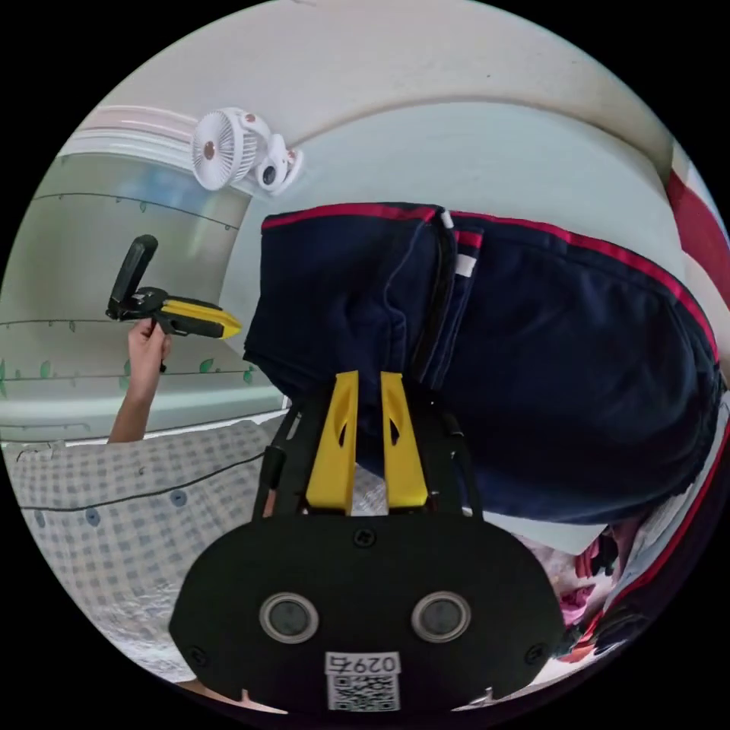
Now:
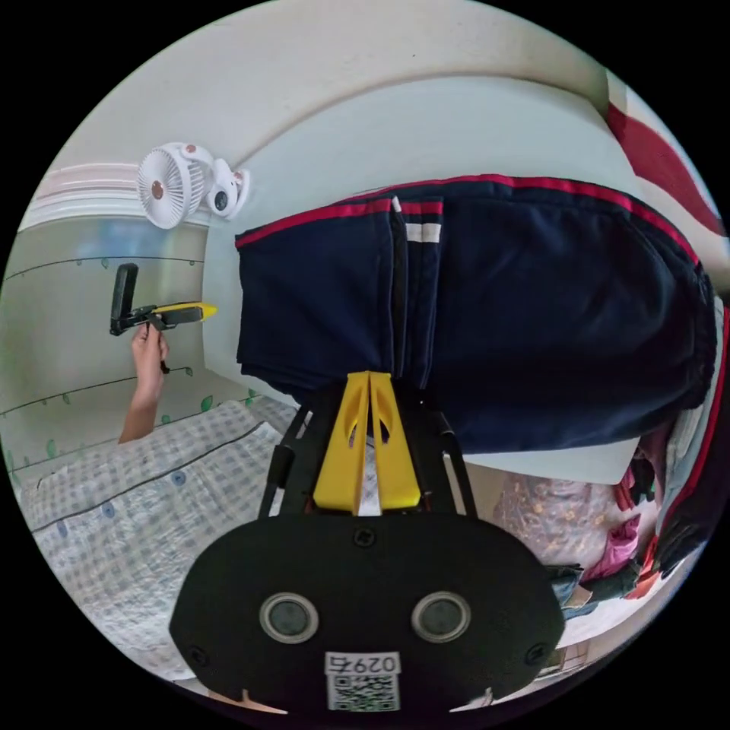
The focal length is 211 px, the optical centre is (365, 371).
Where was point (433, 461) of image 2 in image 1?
on the gripper
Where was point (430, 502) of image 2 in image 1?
on the gripper
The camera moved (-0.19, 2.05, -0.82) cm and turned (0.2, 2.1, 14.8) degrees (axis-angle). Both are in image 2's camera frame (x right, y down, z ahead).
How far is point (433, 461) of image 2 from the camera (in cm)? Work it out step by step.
Same point in image 1: it moves with the camera, so can't triangulate
Depth by eye ≈ 7.0 cm
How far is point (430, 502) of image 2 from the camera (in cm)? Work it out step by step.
Same point in image 1: it moves with the camera, so can't triangulate
Depth by eye ≈ 5.7 cm
